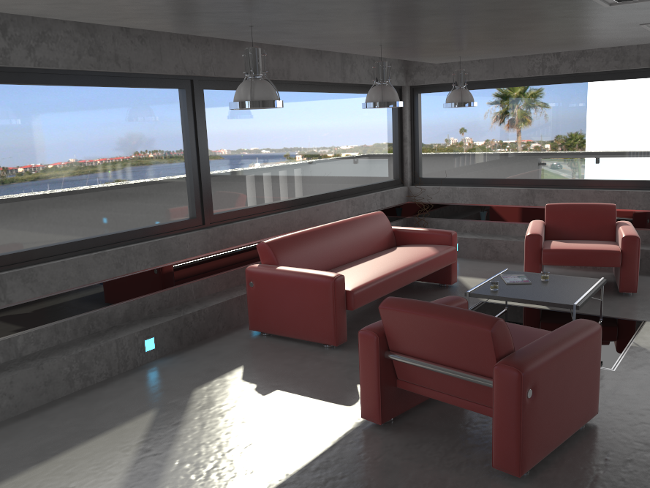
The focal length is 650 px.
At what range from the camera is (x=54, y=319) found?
520cm

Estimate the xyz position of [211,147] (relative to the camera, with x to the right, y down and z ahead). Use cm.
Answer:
(-116, -99, 671)

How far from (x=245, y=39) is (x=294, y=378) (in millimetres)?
2738

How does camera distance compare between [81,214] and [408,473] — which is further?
[81,214]

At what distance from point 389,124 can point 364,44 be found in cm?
376

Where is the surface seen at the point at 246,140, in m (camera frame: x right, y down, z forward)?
(-0.86, -1.13, 7.13)

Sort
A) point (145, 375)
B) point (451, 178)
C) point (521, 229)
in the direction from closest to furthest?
1. point (145, 375)
2. point (521, 229)
3. point (451, 178)

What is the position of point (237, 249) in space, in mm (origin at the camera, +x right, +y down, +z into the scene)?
(-932, 63, 6906)

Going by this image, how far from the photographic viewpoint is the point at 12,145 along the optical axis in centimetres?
499

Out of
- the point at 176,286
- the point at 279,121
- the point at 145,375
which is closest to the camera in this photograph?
the point at 145,375

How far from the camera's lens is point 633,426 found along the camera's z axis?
4042mm

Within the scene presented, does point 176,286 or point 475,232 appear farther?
point 475,232

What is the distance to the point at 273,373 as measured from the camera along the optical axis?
5216mm

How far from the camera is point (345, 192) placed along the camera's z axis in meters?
8.71

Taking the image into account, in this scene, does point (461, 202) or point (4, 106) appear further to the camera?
point (461, 202)

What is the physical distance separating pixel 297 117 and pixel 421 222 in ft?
9.88

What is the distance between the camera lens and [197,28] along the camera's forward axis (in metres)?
4.60

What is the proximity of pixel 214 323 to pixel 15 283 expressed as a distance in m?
1.89

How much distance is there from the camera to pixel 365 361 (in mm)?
4128

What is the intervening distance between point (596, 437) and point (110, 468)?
116 inches

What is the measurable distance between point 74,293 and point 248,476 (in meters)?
2.49

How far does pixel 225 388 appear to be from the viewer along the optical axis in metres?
4.95

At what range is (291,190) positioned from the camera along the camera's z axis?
25.7 ft
